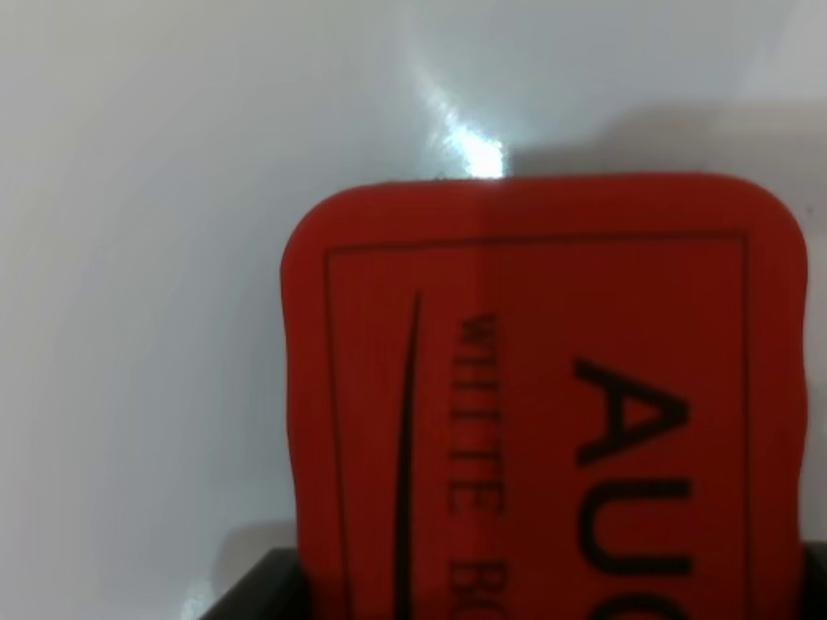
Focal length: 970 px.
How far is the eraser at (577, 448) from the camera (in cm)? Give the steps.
True size ≈ 5.1 cm
Endpoints: (291, 448), (802, 448)
Size in pixels = 802 - 291 = 511 px
Depth = focal length · true size / size in pixels = 970 · 5.1 / 511 = 9.7 cm
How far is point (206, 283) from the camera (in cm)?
12.0
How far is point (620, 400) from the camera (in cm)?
9.5
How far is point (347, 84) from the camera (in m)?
0.12
